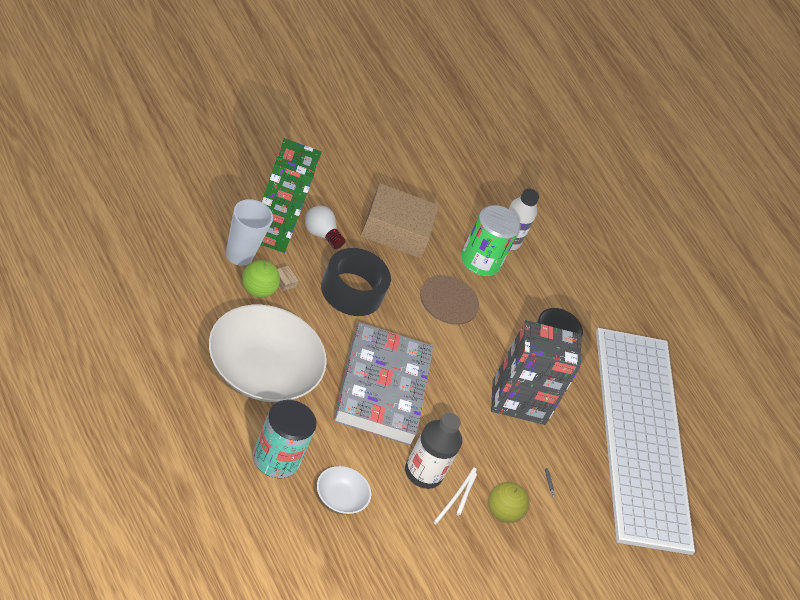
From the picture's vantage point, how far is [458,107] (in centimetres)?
346.9

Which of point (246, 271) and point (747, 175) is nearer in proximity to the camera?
point (246, 271)

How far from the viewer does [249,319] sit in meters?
2.957

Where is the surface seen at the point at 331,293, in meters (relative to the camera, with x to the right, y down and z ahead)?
(-0.113, -0.011, 3.047)

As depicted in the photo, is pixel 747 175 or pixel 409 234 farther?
pixel 747 175

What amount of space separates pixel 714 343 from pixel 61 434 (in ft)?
3.903

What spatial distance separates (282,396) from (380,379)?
166 millimetres

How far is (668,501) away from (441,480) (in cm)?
38.6

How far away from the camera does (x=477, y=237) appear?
3.153 meters

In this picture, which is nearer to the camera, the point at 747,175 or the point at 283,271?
the point at 283,271

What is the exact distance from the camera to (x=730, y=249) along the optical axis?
3438 millimetres

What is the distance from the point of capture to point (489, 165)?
11.128ft

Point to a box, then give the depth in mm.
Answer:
(288,191), 2999 mm

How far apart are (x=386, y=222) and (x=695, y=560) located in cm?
76.6

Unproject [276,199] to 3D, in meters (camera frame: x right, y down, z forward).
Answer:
(-0.202, -0.164, 3.018)

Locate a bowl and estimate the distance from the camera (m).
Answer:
(343, 490), 2.824 m

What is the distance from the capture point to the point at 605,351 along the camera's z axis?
315.8cm

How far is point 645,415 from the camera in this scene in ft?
10.136

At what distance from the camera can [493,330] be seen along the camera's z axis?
10.276 feet
